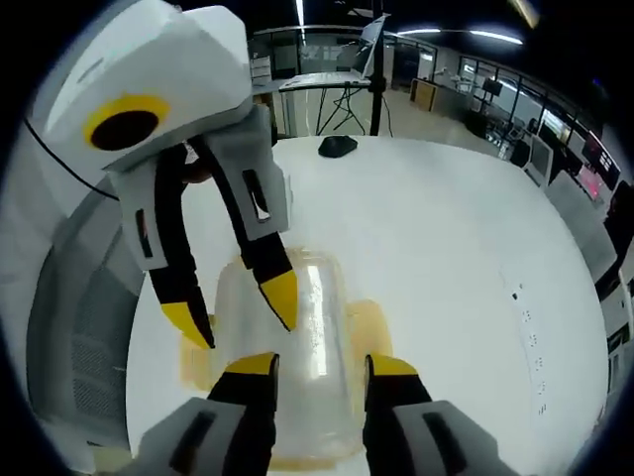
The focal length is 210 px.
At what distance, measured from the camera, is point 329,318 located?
8.58 inches

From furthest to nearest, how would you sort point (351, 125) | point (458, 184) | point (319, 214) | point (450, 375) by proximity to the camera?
point (351, 125) → point (458, 184) → point (319, 214) → point (450, 375)

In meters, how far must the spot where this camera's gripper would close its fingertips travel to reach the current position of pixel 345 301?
0.104

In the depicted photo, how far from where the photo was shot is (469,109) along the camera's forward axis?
2470 millimetres

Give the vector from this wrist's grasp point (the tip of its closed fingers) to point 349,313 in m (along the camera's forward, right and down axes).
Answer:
(0.093, 0.022, 0.012)

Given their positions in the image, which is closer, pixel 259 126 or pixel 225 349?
pixel 259 126

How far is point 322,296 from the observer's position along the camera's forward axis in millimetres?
234

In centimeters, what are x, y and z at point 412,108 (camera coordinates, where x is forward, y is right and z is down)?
(283.1, 170.0, -260.3)

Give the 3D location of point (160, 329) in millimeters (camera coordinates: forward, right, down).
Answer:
(208, -213, 104)

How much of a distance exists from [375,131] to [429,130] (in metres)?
2.308

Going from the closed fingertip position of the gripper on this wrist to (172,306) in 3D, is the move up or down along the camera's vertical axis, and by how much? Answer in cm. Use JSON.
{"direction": "up", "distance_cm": 2.2}

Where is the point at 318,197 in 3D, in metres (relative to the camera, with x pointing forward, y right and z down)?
(0.339, 0.000, -0.091)

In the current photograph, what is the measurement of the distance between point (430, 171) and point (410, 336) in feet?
1.212

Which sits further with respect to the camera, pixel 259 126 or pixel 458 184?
pixel 458 184

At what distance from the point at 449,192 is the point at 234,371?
44.1cm

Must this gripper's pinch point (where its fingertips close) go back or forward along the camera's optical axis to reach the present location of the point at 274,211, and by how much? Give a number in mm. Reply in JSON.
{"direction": "back", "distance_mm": 27}

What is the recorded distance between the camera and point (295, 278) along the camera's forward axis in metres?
0.117

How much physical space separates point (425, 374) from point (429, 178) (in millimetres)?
374

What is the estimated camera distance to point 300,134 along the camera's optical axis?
1742mm

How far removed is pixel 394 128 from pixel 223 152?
2700mm

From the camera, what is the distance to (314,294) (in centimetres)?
23.6

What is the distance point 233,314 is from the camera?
22.3 cm

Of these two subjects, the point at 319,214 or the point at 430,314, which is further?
the point at 319,214

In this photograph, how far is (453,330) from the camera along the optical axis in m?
0.199

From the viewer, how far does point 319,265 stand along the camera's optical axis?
25.8cm

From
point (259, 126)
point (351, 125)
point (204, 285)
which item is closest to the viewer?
point (259, 126)

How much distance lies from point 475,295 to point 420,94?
4.192 metres
